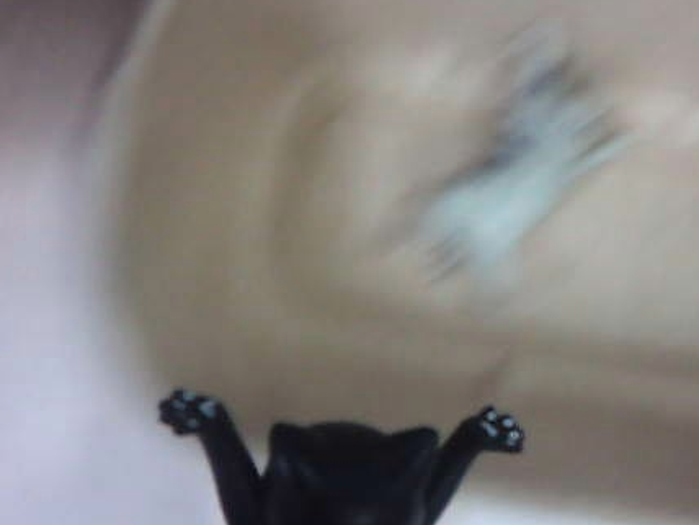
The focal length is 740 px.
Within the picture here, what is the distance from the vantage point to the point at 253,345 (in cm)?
19.7

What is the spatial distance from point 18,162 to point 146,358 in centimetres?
7.6

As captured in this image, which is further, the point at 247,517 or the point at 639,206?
the point at 639,206

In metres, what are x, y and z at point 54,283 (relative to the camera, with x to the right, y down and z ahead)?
(-0.078, 0.006, 0.201)

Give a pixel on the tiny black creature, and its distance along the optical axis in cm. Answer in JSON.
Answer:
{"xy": [337, 489], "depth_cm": 8.8}

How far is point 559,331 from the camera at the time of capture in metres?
0.19

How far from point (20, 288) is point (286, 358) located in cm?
7.3

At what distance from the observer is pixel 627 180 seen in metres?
0.19

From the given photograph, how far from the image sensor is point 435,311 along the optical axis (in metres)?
0.19

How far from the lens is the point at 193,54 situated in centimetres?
16.1

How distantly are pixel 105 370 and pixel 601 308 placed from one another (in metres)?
0.13

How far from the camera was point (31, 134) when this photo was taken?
8.00 inches

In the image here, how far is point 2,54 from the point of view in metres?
0.20

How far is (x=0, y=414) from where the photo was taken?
0.20 m

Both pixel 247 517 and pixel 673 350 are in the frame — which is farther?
pixel 673 350

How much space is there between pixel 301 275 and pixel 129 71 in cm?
6.7

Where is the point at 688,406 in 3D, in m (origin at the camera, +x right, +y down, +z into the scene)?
(0.087, 0.037, 0.187)
